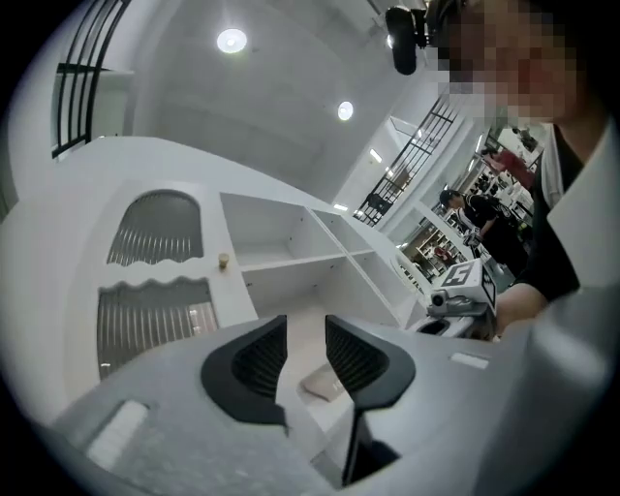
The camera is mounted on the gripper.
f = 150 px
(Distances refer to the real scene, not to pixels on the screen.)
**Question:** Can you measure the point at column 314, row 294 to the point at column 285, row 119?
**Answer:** 191.9 inches

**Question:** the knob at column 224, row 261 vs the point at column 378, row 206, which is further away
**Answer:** The point at column 378, row 206

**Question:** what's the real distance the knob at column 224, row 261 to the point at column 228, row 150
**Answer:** 189.3 inches

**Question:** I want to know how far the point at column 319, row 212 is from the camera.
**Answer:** 30.6 inches

